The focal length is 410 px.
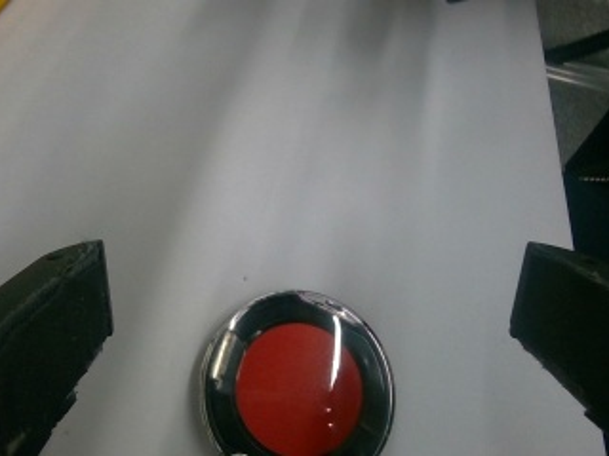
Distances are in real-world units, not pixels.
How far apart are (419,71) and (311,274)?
129 mm

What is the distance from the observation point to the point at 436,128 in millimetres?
201

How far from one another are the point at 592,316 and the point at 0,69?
0.230 m

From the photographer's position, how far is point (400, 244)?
169mm

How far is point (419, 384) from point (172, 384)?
8.4 cm

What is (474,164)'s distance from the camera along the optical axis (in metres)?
0.194

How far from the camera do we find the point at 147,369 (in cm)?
13.2

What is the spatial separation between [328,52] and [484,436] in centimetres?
18.2

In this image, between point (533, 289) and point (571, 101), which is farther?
point (571, 101)

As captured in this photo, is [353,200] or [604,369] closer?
[604,369]

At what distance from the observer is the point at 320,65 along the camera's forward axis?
0.683ft

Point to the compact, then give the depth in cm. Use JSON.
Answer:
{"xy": [297, 375], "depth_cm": 13.2}

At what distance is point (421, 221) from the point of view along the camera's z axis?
175 mm

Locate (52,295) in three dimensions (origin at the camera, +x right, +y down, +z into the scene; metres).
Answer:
(-0.041, 0.011, 0.064)

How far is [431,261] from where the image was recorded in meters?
0.168

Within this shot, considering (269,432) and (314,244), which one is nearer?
(269,432)

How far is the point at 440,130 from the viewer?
0.659 ft

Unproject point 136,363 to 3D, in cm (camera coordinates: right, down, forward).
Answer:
(-5.5, 4.5, 13.2)
